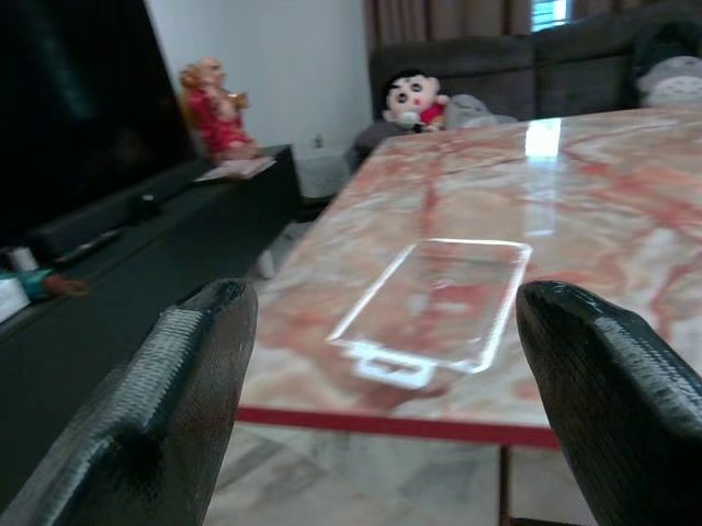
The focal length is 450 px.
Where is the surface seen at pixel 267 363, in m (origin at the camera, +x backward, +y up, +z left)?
(-0.320, -0.076, 0.062)

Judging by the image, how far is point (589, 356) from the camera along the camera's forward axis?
0.07 m

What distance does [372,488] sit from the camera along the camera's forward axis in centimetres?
93.0

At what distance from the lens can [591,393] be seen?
71 mm

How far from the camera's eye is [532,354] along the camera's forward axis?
95 millimetres

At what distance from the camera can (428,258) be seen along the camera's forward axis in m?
0.42

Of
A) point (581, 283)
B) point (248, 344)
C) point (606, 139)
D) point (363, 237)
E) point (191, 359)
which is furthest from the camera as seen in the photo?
point (606, 139)

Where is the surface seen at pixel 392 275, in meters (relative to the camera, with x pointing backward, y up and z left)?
(-0.406, -0.016, -0.036)

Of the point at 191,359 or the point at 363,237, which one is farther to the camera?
the point at 363,237

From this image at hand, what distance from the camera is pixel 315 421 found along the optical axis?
273mm

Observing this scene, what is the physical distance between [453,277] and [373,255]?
0.10 metres

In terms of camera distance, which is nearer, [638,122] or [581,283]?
[581,283]

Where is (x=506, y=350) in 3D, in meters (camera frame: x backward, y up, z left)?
(-0.292, -0.061, -0.101)

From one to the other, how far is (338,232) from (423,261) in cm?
13.9

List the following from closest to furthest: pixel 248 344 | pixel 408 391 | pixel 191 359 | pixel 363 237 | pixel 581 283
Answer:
1. pixel 191 359
2. pixel 248 344
3. pixel 408 391
4. pixel 581 283
5. pixel 363 237

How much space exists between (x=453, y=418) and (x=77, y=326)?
86.3 centimetres

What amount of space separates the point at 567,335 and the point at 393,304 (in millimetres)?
285

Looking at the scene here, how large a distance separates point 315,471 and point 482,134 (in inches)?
31.73

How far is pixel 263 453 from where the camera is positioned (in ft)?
3.45

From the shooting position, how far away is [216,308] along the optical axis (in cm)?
7.5

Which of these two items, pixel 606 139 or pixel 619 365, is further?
pixel 606 139

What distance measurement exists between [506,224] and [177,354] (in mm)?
452

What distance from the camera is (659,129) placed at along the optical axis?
2.419 feet
